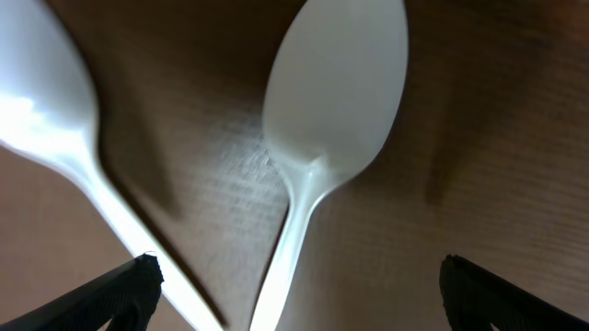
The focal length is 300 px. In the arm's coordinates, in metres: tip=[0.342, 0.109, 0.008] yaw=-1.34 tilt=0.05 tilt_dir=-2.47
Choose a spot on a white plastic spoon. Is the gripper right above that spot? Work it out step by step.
White plastic spoon: pixel (48, 99)
Where the gripper would land: (293, 233)
Gap right in the picture ≈ -0.069 m
Gap up in the picture ≈ 0.052 m
Picture right, in the arm's axes = (cos(yaw), sin(yaw)) = (cos(-1.34), sin(-1.34)) = (0.229, -0.973)
Picture up, in the arm's axes = (-sin(yaw), cos(yaw)) = (0.973, 0.229)
Move = gap right × picture right + gap up × picture up = -0.069 × (0.229, -0.973) + 0.052 × (0.973, 0.229) = (0.035, 0.079) m
New position = tip + move = (0.342, 0.109) + (0.035, 0.079) = (0.377, 0.188) m
Distance to move = √(0.035² + 0.079²) = 0.086 m
Lined up (within 0.02 m)? 0.086 ≥ 0.02, so no
